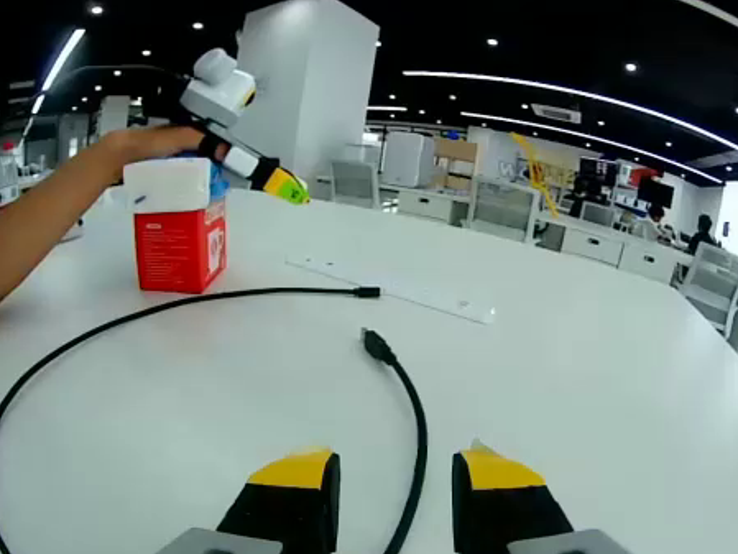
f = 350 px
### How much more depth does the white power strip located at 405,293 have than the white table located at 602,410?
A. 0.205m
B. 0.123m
A

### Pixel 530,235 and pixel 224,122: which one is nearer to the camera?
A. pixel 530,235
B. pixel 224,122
B

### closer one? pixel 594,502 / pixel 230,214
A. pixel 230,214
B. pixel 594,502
B

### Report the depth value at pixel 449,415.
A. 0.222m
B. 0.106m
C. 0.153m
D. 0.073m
A

